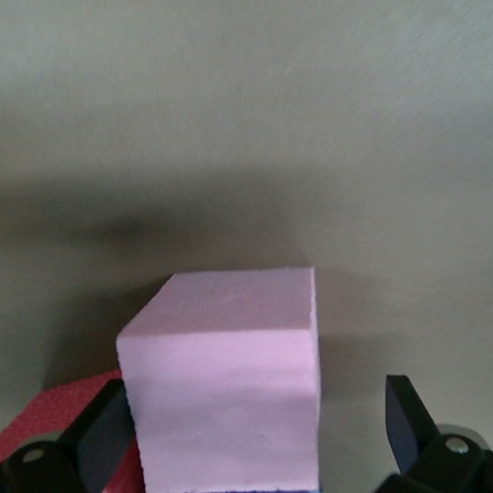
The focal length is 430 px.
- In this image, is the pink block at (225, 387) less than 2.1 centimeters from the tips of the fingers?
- No
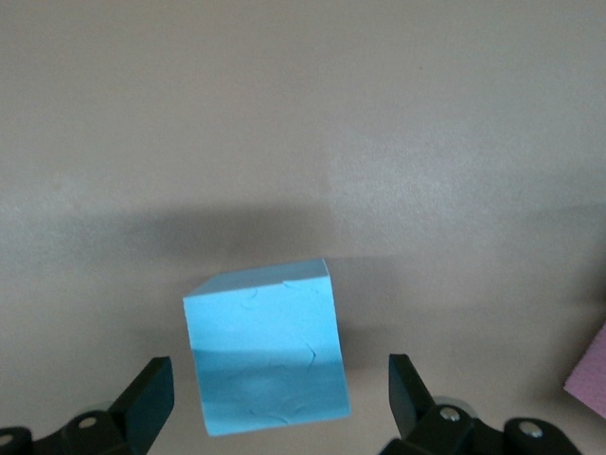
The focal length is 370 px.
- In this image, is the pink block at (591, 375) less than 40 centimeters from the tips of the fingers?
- Yes
